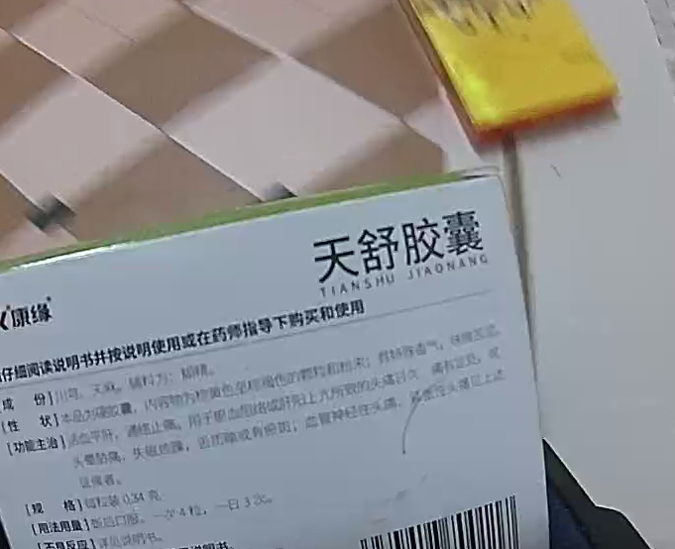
Input: Work out which of the yellow book near (493, 22) and the surface at (68, 522) is closer to the camera.
Output: surface at (68, 522)
Input: The surface at (81, 161) — depth, in centimeters? Digits only.
Output: 20.1
Input: depth of the surface at (259, 368)
Measure in centimeters. Digits only.
Output: 8.4
Input: Compute the depth of the surface at (630, 305) in camera coordinates. Measure in centimeters. Digits only.
Output: 17.2
Input: Of the two, the surface at (451, 147) and the surface at (245, 298), which one is farther back?
Output: surface at (451, 147)
Input: Give me the range from the camera to the surface at (496, 47). Measure in centimeters. Digits only.
Output: 18.7
Input: Straight-line distance, the yellow book near (493, 22) to the surface at (68, 522), in centimeters? Digits only.
Output: 18.9
Input: Kindly provide the distance between the surface at (245, 298) and the surface at (630, 305). Measure in centimeters. Digits only.
Output: 13.6
